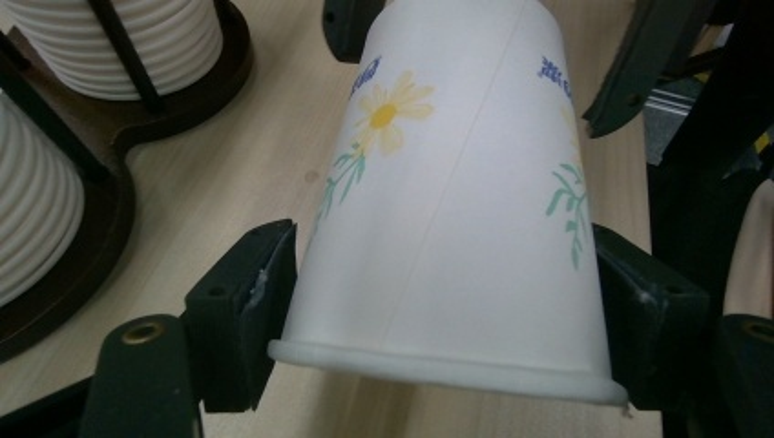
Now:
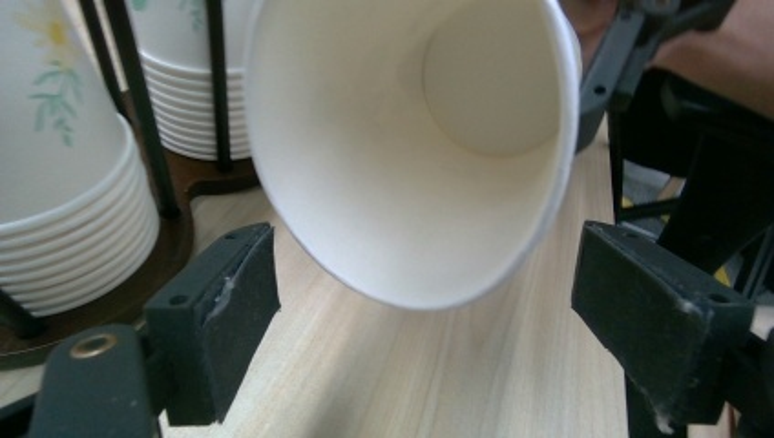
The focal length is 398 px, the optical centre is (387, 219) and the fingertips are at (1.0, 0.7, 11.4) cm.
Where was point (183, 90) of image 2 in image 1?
[55, 14]
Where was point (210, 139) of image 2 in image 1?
[120, 74]
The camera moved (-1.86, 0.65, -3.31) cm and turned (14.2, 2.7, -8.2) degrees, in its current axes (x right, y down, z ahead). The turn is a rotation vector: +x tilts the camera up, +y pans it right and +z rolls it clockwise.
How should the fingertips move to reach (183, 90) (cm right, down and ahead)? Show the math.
In image 1: (55, 14)
Lens distortion: small
With the camera's turn undone = (55, 14) rotated by (-14.2, -2.7, 8.2) degrees = (83, 80)
Parallax in x = 83 - 183 = -100 px
Pixels from centre = 83 - 387 = -304 px
Depth = (focal length · move right - pixels from centre · move ahead) / parallax = (398 · (-1.86) - (-304) · (-3.31)) / (-100) = (-740.28 - 1006.24) / (-100) = -1746.52 / (-100) = 17.5 cm
Right of the camera = (x - centre x) · depth / focal length = (183 - 387) · 17.5 / 398 = -9.0 cm
Down from the camera = (y - centre y) · depth / focal length = (90 - 219) · 17.5 / 398 = -5.7 cm
From the fingertips = (right, down, depth) - fingertips = (-9.0, -5.7, 17.5) - (1.0, 0.7, 11.4) = (-10.0, -6.4, 6.1) cm
Would closing now pinch that exact spot? no
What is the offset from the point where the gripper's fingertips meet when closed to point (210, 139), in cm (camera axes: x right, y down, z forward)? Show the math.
In image 1: (120, 74)
Lens distortion: small
With the camera's turn undone = (120, 74) rotated by (-14.2, -2.7, 8.2) degrees = (127, 140)
Parallax in x = 127 - 210 = -83 px
Pixels from centre = 127 - 387 = -260 px
Depth = (focal length · move right - pixels from centre · move ahead) / parallax = (398 · (-1.86) - (-260) · (-3.31)) / (-83) = (-740.28 - 860.6) / (-83) = -1600.88 / (-83) = 19.3 cm
Right of the camera = (x - centre x) · depth / focal length = (210 - 387) · 19.3 / 398 = -8.6 cm
Down from the camera = (y - centre y) · depth / focal length = (139 - 219) · 19.3 / 398 = -3.9 cm
From the fingertips = (right, down, depth) - fingertips = (-8.6, -3.9, 19.3) - (1.0, 0.7, 11.4) = (-9.6, -4.6, 7.9) cm
Would closing now pinch that exact spot? no
